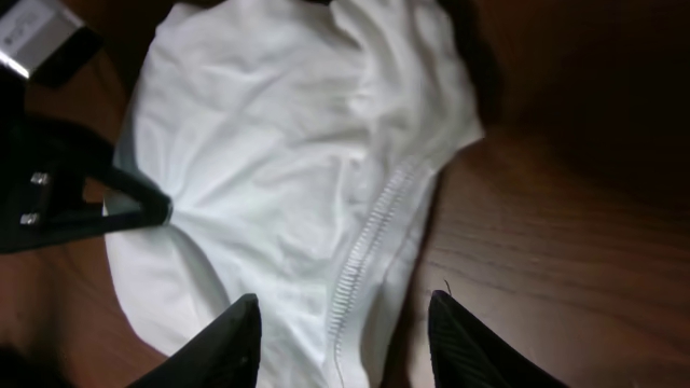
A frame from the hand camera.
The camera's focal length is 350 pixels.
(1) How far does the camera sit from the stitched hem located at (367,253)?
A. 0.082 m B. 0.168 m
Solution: B. 0.168 m
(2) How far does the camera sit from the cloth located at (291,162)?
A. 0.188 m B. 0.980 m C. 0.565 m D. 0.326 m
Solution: A. 0.188 m
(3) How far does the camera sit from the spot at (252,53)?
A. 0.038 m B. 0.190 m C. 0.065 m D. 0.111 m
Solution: B. 0.190 m
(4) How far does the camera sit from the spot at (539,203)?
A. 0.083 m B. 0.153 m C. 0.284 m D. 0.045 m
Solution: B. 0.153 m
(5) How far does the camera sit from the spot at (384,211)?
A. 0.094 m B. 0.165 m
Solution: B. 0.165 m
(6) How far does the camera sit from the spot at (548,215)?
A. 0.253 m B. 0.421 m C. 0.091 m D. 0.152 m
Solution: D. 0.152 m
